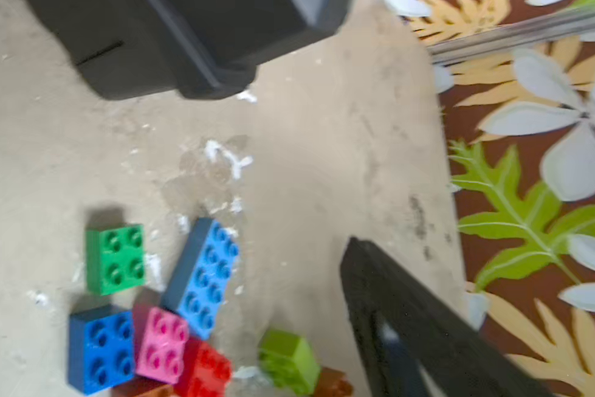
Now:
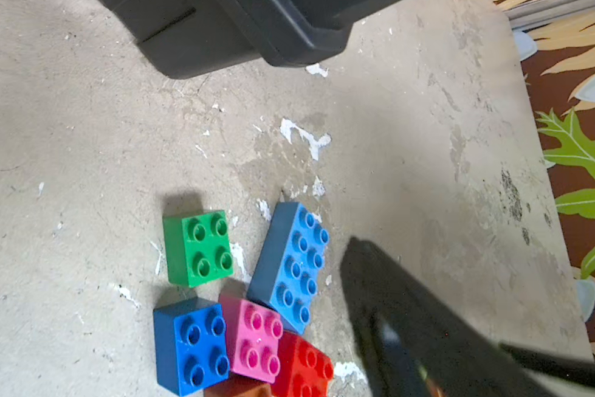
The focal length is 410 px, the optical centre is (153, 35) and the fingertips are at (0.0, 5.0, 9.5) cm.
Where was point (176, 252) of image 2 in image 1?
[93, 262]
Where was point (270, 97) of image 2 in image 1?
[198, 119]
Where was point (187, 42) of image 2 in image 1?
[118, 68]
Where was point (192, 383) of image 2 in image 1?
[98, 383]
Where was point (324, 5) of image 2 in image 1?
[227, 51]
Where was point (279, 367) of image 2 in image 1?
[182, 369]
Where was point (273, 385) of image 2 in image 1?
[175, 386]
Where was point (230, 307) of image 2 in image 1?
[139, 314]
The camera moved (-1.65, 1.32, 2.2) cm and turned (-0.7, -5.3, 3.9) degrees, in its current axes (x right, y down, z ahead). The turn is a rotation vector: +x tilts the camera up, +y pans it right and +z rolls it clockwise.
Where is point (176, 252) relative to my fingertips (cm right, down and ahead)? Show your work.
Same point in image 1: (93, 262)
Lens distortion: small
With the camera's turn undone = (93, 262) rotated by (0.7, 5.3, -3.9) degrees = (147, 256)
Parallax in x = 147 − 176 = -29 px
Pixels from centre = 147 − 153 = -6 px
Depth = (focal length × move right − pixels from centre × move ahead) ÷ parallax = (410 × (-1.65) − (-6) × 2.2) ÷ (-29) = (-676.5 − (-13.2)) ÷ (-29) = -663.3 ÷ (-29) = 22.9 cm
Right of the camera ≈ 1.3 cm
Down from the camera ≈ 11.4 cm
From the fingertips = (right, down, depth) − fingertips = (1.3, 11.4, 22.9) − (0.0, 5.0, 9.5) = (1.3, 6.4, 13.4) cm
If I closed now, would that point be between the fingertips? no
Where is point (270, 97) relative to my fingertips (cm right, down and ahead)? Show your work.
Same point in image 1: (198, 119)
Lens distortion: small
With the camera's turn undone = (198, 119) rotated by (0.7, 5.3, -3.9) degrees = (242, 110)
Parallax in x = 242 − 270 = -28 px
Pixels from centre = 242 − 153 = 89 px
Depth = (focal length × move right − pixels from centre × move ahead) ÷ parallax = (410 × (-1.65) − 89 × 2.2) ÷ (-28) = (-676.5 − 195.8) ÷ (-28) = -872.3 ÷ (-28) = 31.2 cm
Right of the camera ≈ 8.9 cm
Down from the camera ≈ 4.4 cm
From the fingertips = (right, down, depth) − fingertips = (8.9, 4.4, 31.2) − (0.0, 5.0, 9.5) = (8.9, -0.6, 21.7) cm
If I closed now, would that point be between the fingertips? no
